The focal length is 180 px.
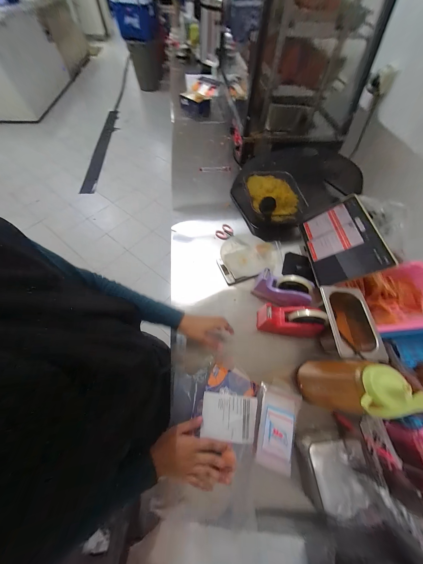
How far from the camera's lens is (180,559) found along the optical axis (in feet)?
1.003

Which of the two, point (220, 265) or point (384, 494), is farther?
point (220, 265)

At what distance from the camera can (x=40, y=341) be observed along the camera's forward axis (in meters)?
0.329

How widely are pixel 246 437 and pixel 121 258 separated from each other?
1532 mm

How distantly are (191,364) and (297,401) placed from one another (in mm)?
274

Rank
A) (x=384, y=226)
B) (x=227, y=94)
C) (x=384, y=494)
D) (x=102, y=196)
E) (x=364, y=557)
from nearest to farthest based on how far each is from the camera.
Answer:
(x=384, y=494) < (x=364, y=557) < (x=384, y=226) < (x=227, y=94) < (x=102, y=196)

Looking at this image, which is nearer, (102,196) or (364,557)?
(364,557)

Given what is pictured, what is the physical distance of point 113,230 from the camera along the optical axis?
1.779 meters

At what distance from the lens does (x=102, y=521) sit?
0.873 feet

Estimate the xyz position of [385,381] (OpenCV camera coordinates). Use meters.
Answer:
(0.265, 0.151, 0.272)

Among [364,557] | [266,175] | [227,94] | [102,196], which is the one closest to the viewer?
[364,557]

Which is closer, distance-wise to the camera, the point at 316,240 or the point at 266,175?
the point at 316,240

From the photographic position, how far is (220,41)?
1499mm

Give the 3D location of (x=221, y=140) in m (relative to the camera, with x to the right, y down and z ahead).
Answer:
(0.060, -0.812, 1.027)

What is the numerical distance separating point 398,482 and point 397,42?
4.595 feet

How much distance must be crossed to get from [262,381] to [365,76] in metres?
1.122

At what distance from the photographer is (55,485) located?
27.4 centimetres

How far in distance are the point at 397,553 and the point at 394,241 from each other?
697mm

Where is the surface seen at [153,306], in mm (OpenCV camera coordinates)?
(-132, 56, 406)

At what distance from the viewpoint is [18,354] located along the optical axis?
1.017 feet

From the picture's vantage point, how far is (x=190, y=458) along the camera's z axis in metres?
0.327

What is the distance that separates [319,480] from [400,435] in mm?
233

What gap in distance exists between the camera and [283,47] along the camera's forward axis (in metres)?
0.584
